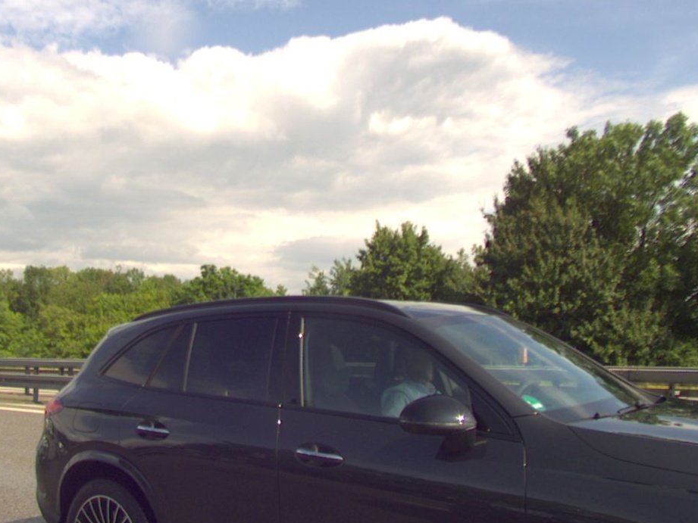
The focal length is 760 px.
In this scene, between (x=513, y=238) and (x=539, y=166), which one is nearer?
(x=513, y=238)

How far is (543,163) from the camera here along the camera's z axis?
136 feet

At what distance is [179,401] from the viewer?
3.51m

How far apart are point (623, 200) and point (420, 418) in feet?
116

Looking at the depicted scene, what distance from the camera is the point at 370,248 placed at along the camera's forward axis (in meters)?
41.3

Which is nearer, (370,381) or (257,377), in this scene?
(257,377)

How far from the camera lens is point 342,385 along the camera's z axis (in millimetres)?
4459

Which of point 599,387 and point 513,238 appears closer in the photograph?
point 599,387

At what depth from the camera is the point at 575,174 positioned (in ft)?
122

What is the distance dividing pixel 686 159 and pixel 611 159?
309cm

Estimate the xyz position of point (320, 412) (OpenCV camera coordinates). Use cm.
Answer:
(-15, 78, 399)

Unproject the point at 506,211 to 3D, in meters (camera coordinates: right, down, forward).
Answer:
(7.79, -2.38, 40.98)

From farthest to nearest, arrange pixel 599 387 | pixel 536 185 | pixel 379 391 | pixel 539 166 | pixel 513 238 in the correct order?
pixel 539 166
pixel 536 185
pixel 513 238
pixel 379 391
pixel 599 387

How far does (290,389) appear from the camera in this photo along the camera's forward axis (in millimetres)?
3926

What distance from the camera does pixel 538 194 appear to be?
135 ft

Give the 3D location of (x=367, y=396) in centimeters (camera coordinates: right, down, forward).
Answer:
(10, 74, 427)

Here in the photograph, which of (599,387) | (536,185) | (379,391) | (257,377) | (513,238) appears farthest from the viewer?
(536,185)

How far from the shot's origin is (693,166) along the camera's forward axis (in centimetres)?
3843

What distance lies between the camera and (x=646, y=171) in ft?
114

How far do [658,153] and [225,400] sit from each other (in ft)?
119

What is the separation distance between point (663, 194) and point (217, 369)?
33.6 meters

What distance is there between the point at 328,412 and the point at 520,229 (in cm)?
3357

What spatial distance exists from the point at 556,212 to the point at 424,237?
25.6 ft
